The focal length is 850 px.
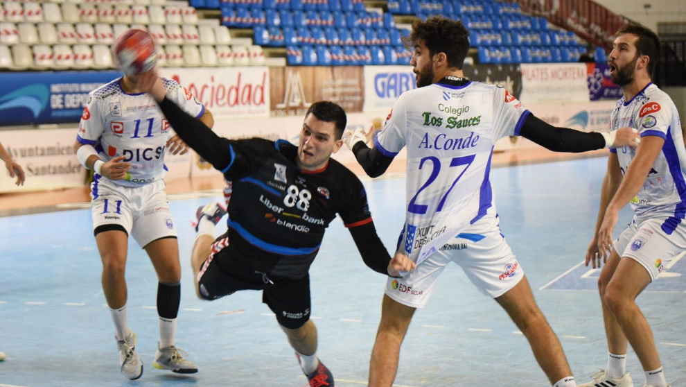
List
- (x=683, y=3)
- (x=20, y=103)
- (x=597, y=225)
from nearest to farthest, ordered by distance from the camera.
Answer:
(x=597, y=225), (x=20, y=103), (x=683, y=3)

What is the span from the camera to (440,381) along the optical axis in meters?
5.23

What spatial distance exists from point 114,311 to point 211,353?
79 centimetres

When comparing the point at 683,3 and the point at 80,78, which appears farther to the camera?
the point at 683,3

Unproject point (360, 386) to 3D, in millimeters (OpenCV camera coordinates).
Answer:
(107, 1173, 5188)

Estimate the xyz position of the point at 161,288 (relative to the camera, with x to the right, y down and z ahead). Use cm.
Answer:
(-124, 64, 581)

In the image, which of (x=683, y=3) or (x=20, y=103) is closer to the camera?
(x=20, y=103)

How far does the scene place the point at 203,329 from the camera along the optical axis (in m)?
6.68

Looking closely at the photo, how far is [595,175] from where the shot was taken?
1803 centimetres

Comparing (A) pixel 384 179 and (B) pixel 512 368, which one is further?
(A) pixel 384 179

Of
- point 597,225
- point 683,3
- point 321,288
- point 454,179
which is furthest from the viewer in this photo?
point 683,3

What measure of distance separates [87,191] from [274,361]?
449 inches

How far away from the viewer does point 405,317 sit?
4.39 metres

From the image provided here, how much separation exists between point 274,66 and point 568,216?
10.3 meters

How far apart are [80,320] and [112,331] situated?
0.49 metres

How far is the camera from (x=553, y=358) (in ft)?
14.0

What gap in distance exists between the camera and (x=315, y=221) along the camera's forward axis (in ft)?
14.9

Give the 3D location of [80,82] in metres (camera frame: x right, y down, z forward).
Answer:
(-5.08, -2.15, 16.52)

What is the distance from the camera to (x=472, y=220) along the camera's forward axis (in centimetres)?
435

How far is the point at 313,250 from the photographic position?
471cm

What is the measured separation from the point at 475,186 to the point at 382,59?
807 inches

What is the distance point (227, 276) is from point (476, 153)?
1.51m

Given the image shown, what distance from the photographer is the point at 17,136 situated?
15547 millimetres
